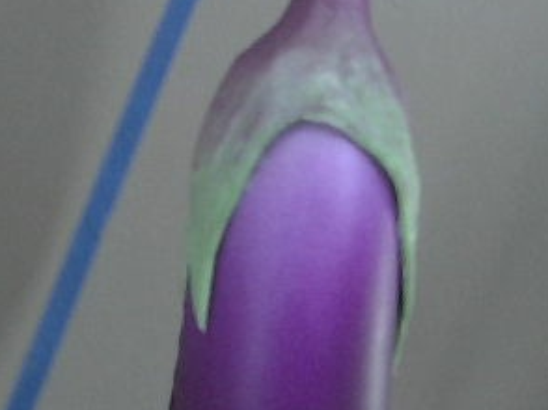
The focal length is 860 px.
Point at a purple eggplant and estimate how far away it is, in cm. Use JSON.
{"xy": [302, 213], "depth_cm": 12.3}
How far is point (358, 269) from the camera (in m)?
0.122
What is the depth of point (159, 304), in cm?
32.9
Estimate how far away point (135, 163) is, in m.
0.327
